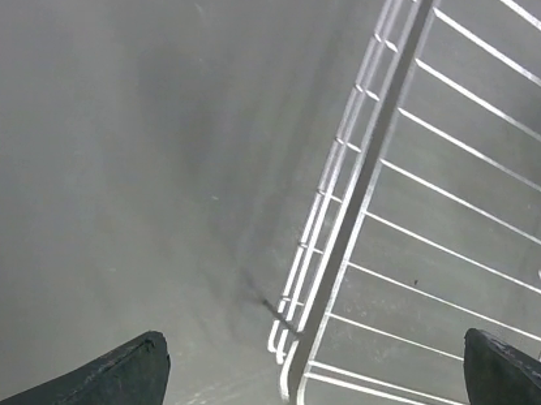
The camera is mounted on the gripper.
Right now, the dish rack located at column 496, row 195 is 242 millimetres from the gripper tips.
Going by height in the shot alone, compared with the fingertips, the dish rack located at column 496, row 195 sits higher.
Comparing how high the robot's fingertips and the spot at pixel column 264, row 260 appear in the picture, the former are lower.
